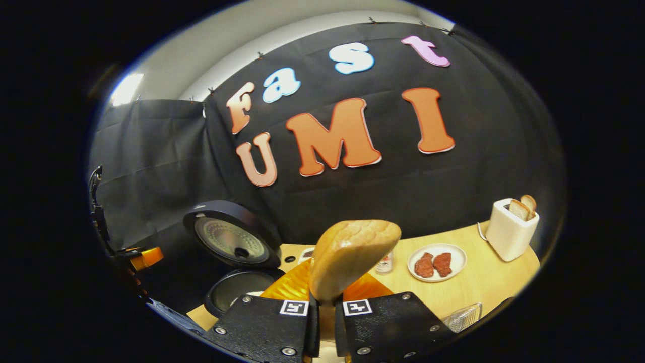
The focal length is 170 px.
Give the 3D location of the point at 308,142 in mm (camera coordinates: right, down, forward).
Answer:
(-67, -206, 674)

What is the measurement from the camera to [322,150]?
0.66 meters

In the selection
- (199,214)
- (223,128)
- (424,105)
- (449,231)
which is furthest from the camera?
(223,128)

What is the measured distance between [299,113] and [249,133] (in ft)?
1.07

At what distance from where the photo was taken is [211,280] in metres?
0.80

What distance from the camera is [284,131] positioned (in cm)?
70.5

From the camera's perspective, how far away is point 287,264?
24.43 inches

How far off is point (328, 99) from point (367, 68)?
24.5 cm

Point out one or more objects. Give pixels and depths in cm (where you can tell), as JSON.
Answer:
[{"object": "white toaster", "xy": [511, 230]}, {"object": "round white plate", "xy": [438, 262], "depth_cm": 35.7}, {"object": "wooden spoon", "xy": [352, 256]}, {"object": "light wooden table", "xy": [484, 282]}]

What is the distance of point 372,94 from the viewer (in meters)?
0.53

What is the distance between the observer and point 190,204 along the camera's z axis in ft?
2.41

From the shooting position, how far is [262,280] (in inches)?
13.49

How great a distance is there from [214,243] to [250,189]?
608 mm

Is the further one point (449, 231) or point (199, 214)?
point (449, 231)

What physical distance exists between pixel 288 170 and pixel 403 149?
511 mm

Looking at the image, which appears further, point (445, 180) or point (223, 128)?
point (223, 128)

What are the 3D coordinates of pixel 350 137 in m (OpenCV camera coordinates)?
(0.105, -0.210, 0.604)

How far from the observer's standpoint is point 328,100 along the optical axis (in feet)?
1.95
